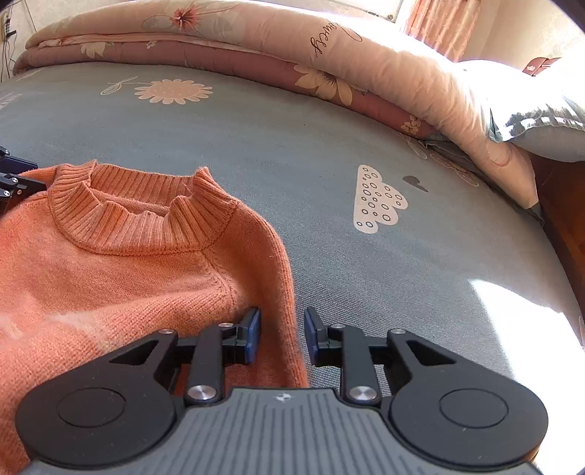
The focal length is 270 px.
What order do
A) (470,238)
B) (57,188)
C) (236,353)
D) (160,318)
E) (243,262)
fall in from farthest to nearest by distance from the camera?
(470,238), (57,188), (243,262), (160,318), (236,353)

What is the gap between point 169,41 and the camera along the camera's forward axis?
0.483 m

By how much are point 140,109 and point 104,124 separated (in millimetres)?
64

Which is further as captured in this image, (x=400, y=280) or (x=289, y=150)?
(x=289, y=150)

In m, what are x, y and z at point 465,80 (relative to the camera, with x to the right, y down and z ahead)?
(0.414, -0.388, 0.419)

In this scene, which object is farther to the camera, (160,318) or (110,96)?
(110,96)

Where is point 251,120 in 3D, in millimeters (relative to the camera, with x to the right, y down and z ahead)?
(-46, -193, 365)

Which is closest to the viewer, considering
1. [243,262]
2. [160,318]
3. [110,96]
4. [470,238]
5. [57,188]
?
[160,318]

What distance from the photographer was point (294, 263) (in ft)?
0.673

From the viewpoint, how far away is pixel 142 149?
26.4 centimetres

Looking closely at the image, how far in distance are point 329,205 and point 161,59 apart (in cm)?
62.1

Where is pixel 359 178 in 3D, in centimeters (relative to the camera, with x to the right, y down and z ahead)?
(9.3, -8.9, 31.3)

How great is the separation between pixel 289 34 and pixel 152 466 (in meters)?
0.601

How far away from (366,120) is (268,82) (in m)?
0.226

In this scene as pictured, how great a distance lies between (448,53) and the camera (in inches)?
47.04

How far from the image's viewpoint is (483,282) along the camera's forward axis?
249 millimetres

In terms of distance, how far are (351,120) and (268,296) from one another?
0.449 meters

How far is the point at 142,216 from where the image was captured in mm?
175

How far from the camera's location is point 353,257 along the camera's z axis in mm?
225

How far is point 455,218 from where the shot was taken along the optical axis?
321 mm

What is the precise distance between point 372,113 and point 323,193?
1.190 feet

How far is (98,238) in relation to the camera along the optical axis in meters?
0.167

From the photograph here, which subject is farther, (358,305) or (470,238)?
(470,238)
